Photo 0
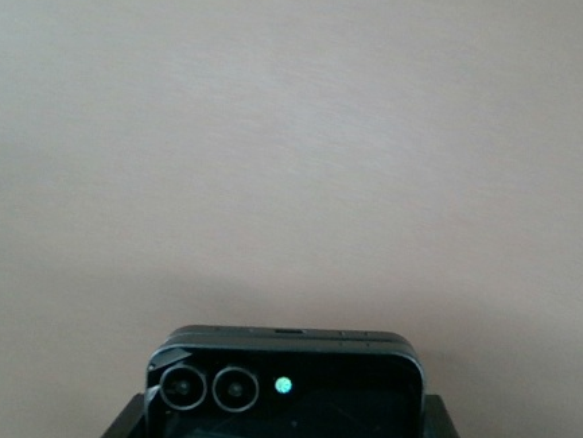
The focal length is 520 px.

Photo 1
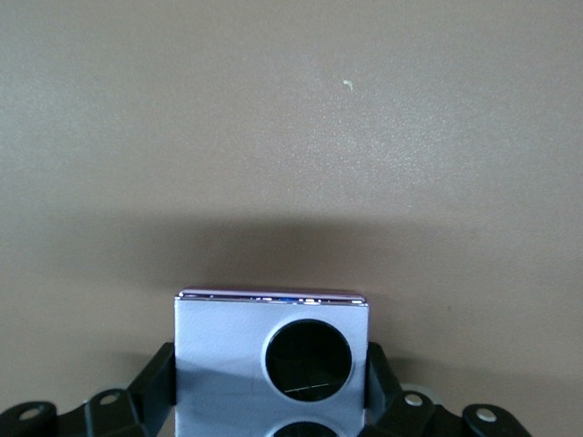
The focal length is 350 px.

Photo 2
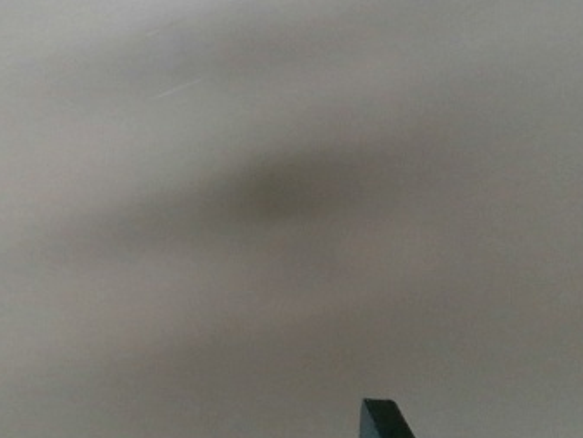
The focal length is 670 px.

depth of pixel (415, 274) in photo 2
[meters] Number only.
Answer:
0.355
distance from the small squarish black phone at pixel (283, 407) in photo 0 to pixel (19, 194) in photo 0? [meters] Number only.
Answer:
0.173
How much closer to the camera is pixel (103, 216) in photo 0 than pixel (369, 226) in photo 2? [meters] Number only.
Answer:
0.108
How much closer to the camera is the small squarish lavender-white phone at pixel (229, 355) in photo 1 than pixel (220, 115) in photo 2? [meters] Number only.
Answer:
0.191
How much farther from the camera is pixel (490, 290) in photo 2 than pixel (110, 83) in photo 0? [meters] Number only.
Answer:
0.123
